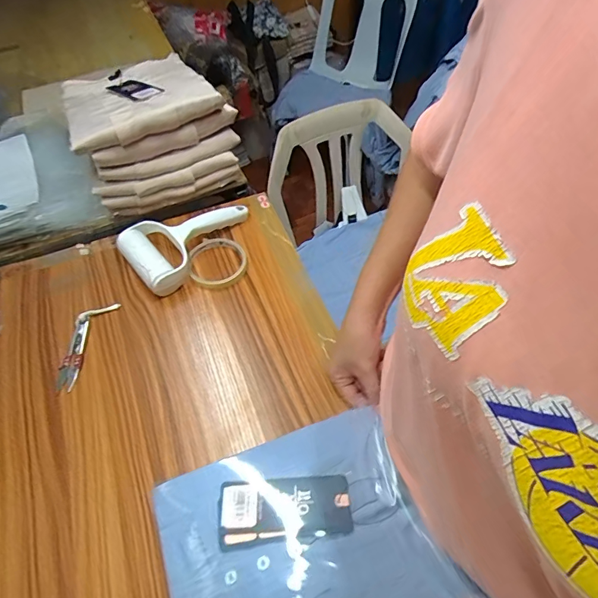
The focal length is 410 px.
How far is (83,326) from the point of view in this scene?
54.2cm

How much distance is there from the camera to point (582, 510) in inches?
6.18

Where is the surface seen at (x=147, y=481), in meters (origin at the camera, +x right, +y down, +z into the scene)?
(-0.159, 0.191, 0.435)

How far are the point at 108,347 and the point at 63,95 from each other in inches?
18.16

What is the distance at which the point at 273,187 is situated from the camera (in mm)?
1007

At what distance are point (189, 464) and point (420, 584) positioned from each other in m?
0.250

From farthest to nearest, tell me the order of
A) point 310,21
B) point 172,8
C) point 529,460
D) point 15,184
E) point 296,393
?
point 310,21
point 172,8
point 15,184
point 296,393
point 529,460

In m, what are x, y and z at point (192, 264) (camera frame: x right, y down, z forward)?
(-0.156, -0.051, 0.607)

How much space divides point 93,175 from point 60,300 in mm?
207

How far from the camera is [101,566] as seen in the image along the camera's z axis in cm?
39.1

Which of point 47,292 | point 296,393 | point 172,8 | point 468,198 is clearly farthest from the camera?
point 172,8

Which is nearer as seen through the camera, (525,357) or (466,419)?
(525,357)

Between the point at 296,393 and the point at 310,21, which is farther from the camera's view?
the point at 310,21

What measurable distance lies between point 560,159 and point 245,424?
1.306ft

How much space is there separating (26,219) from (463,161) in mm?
612

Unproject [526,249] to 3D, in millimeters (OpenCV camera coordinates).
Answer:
(100, -22, 182)

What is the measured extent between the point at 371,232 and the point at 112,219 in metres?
0.728

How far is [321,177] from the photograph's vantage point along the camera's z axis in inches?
43.01

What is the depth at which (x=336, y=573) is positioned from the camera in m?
0.352

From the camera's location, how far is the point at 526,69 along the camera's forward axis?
18.1cm

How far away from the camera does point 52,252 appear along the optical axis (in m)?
0.629

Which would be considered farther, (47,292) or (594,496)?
(47,292)

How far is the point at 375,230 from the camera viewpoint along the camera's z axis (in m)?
1.172
